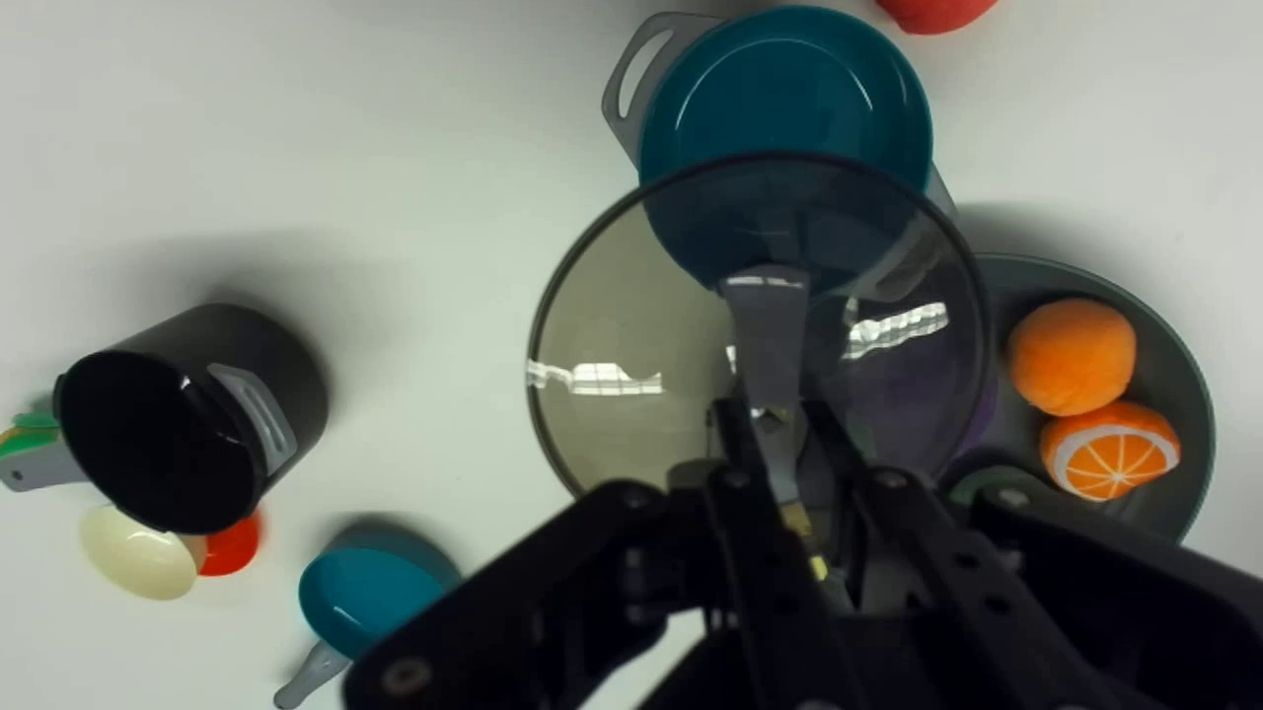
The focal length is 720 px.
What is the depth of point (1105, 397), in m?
0.338
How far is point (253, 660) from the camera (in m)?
0.576
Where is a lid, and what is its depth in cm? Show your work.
Location: (633, 356)
Edge pixels: (533, 331), (981, 306)
Span in the image = √((981 − 533)² + (331 − 306)²) = 449 px
Actual span ≈ 11.1 cm
Distance = focal length × actual span / span in the image = 720 × 11.1 / 449 = 17.8 cm
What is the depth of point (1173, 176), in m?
0.338
